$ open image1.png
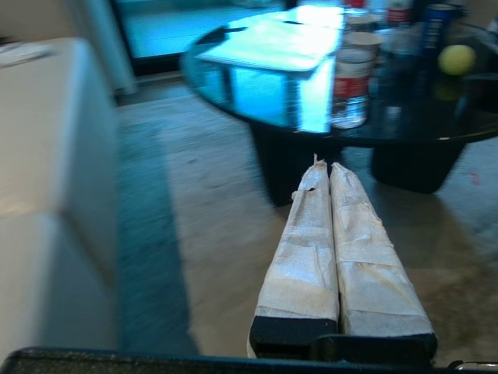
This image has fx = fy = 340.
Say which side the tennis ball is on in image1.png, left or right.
right
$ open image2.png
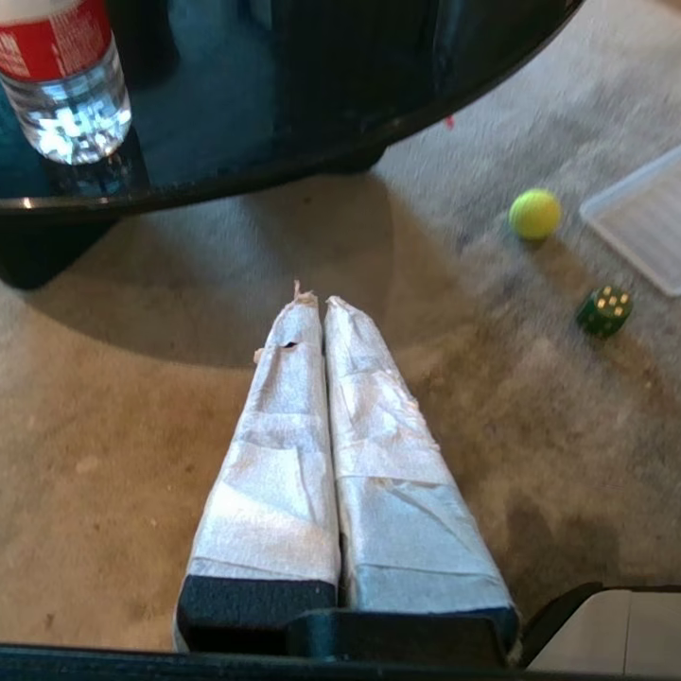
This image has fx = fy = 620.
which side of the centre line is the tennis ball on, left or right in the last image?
right
